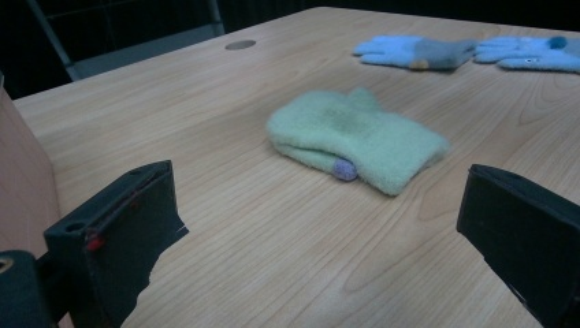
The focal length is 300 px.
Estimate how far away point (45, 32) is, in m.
0.949
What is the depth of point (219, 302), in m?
0.134
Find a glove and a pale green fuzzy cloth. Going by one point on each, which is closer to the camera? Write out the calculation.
Glove: pixel (408, 51), depth ≈ 32.4 cm
Pale green fuzzy cloth: pixel (333, 126), depth ≈ 20.3 cm
Compare the depths: 20.3 < 32.4
Closer: pale green fuzzy cloth
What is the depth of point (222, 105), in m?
0.295
